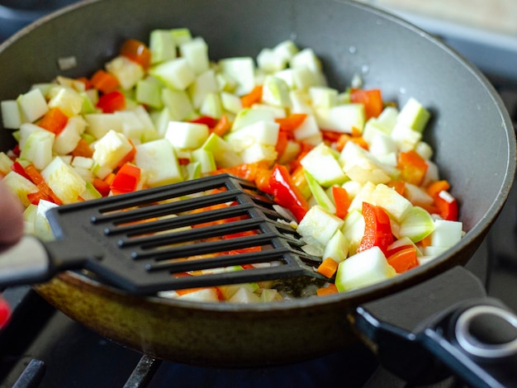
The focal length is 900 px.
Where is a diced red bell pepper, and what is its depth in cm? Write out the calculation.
Pixel: (287, 192)
Opposite edges: (272, 168), (302, 217)
Apparent span = sqrt((302 - 272)^2 + (217 - 168)^2) = 57 px
Real span: about 3.0 cm
Depth = focal length * real span / apparent span = 900 * 3.0 / 57 = 47.4 cm
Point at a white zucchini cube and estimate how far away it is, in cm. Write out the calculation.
Pixel: (363, 270)
Opposite edges: (335, 280), (386, 261)
Apparent span = sqrt((386 - 335)^2 + (280 - 261)^2) = 54 px
Real span: about 2.5 cm
Depth = focal length * real span / apparent span = 900 * 2.5 / 54 = 41.7 cm
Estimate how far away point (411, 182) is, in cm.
50.0
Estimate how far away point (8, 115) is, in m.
0.477
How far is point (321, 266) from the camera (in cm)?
42.6
